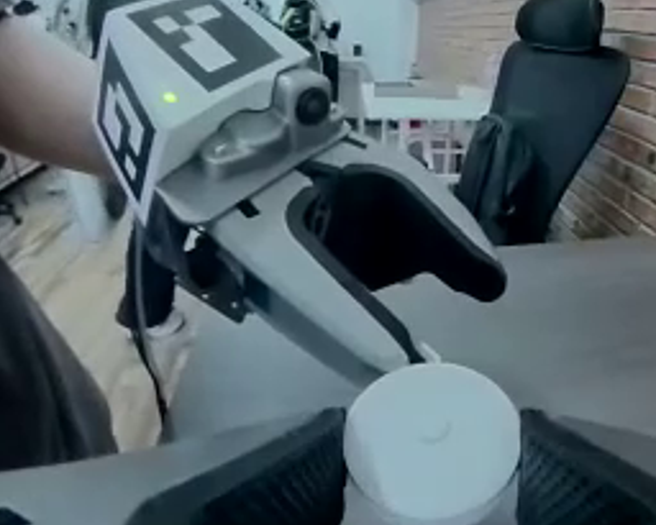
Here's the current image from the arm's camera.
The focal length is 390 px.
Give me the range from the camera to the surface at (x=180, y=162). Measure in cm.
About 16 cm

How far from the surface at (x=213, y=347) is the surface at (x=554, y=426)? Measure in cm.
About 33 cm

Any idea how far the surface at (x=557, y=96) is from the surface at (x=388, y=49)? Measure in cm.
About 317 cm

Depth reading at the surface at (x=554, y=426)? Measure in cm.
About 8 cm

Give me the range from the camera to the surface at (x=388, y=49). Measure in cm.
About 339 cm

